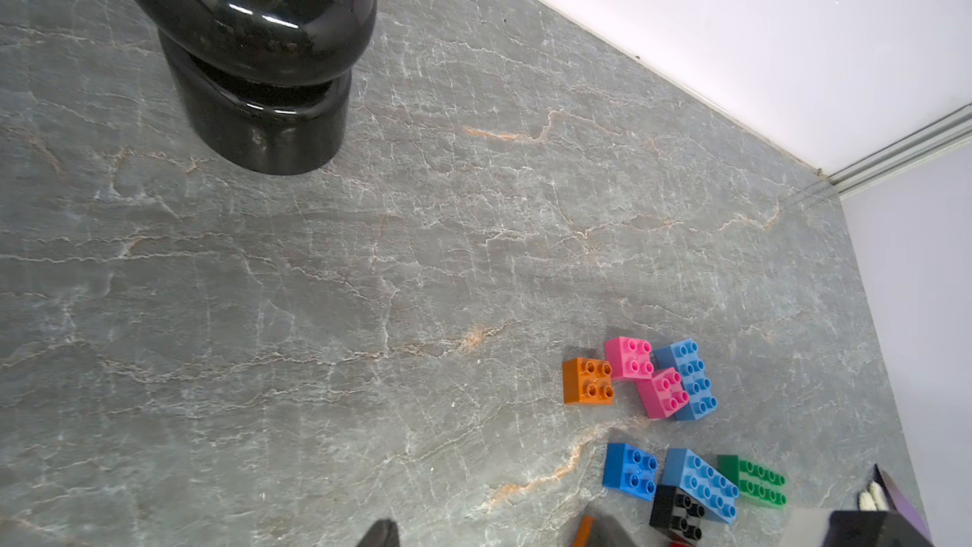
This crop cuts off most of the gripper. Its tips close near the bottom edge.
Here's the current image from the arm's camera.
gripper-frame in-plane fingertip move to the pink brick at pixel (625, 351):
right 11.3 centimetres, down 6.8 centimetres
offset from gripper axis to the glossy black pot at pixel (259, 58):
left 10.0 centimetres, up 11.2 centimetres
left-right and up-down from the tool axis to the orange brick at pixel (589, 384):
right 7.6 centimetres, down 7.5 centimetres
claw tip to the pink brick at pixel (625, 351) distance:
24.3 centimetres
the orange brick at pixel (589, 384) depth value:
28.2 centimetres
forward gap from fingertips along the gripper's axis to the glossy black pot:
13.2 centimetres
